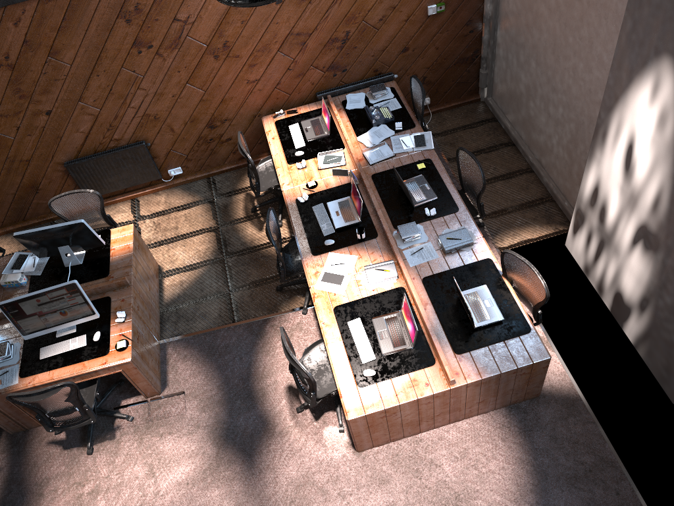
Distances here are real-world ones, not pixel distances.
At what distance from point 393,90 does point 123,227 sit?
358 cm

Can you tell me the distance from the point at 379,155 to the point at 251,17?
2.05 meters

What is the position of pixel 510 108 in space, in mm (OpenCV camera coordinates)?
(2182, -1818, 7345)

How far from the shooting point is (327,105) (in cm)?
721

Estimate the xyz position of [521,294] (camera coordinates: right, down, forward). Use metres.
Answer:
(1.67, 0.38, 5.27)

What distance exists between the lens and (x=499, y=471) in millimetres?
4949

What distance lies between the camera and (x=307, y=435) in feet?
17.6

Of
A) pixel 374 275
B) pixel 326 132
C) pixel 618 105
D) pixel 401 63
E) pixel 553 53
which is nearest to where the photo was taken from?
pixel 618 105

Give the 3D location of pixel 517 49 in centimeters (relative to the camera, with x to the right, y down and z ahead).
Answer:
(207, -233, 669)

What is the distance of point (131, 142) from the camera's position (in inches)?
283

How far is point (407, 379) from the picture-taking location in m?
4.79

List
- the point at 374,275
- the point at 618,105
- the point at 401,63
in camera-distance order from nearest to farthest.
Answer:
the point at 618,105, the point at 374,275, the point at 401,63

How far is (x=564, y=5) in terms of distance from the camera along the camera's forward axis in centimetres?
548

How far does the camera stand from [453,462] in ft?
16.6

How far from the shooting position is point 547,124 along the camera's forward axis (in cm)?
650

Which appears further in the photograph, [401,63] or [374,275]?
[401,63]

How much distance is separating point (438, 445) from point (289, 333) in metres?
1.88

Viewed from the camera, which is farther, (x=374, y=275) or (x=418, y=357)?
(x=374, y=275)

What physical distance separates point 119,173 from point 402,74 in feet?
12.5

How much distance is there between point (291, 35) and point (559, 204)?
3609 millimetres

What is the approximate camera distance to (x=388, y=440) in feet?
17.0

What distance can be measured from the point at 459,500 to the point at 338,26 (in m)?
5.13
